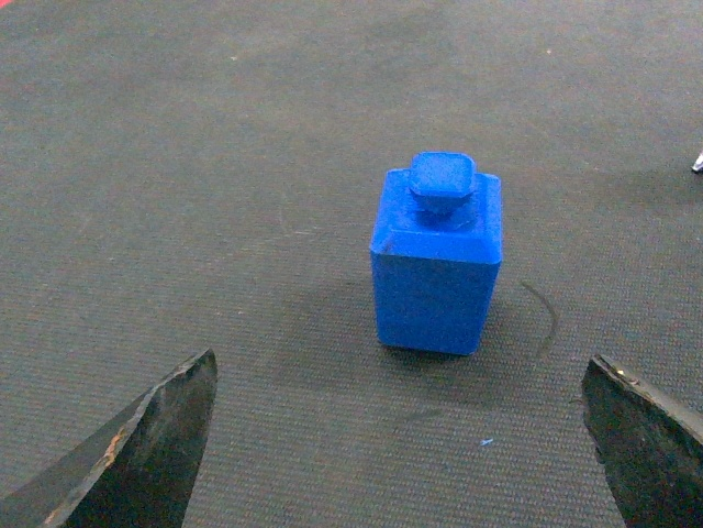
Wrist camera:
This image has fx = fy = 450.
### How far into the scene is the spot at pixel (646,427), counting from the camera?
0.081 m.

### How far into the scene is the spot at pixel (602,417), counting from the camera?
0.094 m.

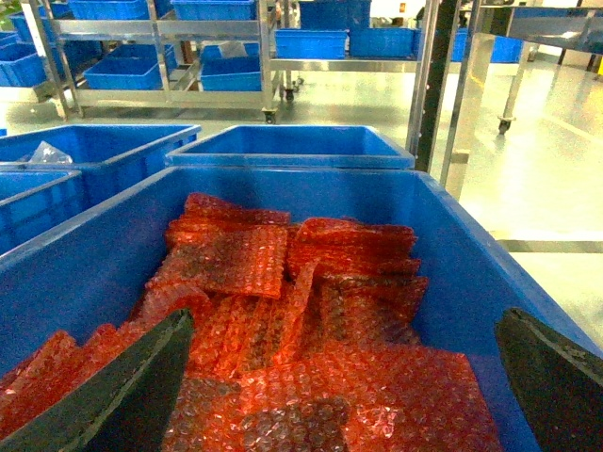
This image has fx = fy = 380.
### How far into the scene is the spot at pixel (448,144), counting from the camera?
0.768 m.

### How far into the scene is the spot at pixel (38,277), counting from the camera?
0.265 m.

